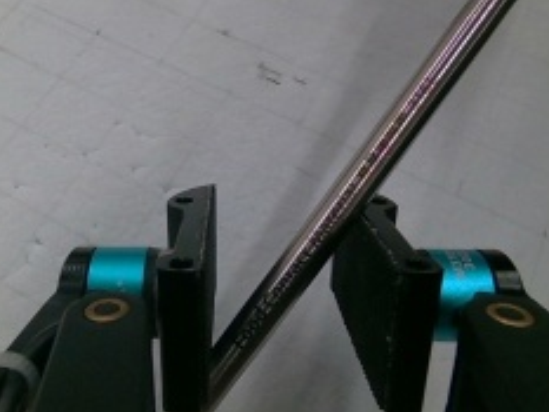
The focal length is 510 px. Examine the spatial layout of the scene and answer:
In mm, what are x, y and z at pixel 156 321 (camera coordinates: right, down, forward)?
(-18, 17, 76)

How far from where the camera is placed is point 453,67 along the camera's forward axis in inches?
3.64

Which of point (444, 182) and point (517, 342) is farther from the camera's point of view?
point (444, 182)

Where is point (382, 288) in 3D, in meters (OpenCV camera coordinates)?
(0.016, 0.013, 0.080)

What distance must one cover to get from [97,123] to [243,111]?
0.142 ft

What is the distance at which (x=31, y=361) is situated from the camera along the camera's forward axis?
64mm

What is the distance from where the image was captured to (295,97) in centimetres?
15.6

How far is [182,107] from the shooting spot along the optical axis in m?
0.15

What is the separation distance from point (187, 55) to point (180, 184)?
46mm

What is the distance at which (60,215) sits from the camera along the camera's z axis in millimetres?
133

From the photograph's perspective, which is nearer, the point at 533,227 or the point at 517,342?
the point at 517,342

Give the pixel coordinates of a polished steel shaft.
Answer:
(368, 170)

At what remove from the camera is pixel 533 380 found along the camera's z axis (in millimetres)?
59

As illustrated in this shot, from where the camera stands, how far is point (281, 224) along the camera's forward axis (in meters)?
0.14

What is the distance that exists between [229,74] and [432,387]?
0.10 meters

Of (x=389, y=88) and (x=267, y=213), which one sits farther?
(x=389, y=88)

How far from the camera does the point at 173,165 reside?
0.468 feet

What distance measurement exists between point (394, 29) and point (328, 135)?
0.158 ft
